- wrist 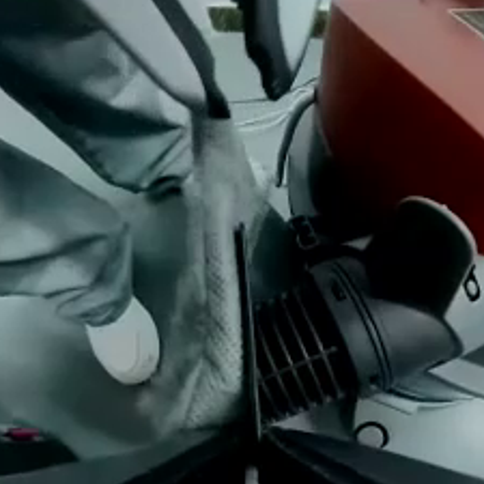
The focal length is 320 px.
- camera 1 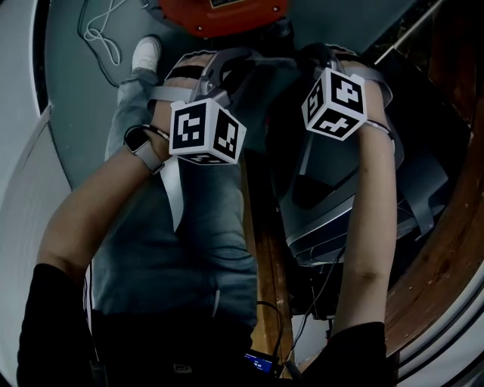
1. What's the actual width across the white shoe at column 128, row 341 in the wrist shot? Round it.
0.11 meters
